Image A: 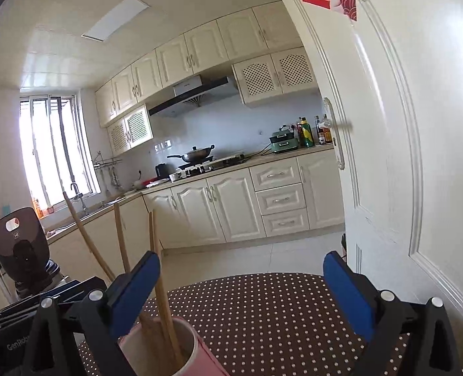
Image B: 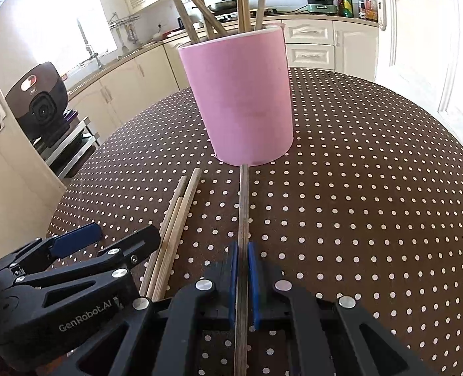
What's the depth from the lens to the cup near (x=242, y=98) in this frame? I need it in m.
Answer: 0.13
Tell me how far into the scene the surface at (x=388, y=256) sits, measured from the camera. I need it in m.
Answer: 0.10
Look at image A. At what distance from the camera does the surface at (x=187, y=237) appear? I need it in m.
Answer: 2.03
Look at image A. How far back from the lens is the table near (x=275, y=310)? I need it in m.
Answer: 0.26
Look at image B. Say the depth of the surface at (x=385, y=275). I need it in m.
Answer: 0.09
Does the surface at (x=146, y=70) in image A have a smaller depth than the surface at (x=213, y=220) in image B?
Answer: no
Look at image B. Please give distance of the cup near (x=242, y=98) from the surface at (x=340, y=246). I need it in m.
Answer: 0.12
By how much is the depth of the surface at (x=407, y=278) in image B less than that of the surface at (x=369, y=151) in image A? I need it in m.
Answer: 0.33
